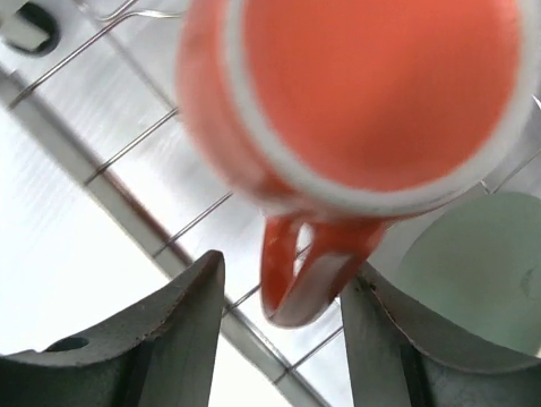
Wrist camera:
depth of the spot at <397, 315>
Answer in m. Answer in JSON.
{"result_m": 0.089}
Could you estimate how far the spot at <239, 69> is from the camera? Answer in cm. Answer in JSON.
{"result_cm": 6.8}
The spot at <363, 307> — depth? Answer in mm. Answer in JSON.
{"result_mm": 100}
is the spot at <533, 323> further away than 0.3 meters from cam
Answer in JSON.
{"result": false}
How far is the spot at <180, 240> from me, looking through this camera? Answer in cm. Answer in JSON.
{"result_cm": 22.6}
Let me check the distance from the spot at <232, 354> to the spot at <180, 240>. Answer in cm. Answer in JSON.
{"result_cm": 6.8}
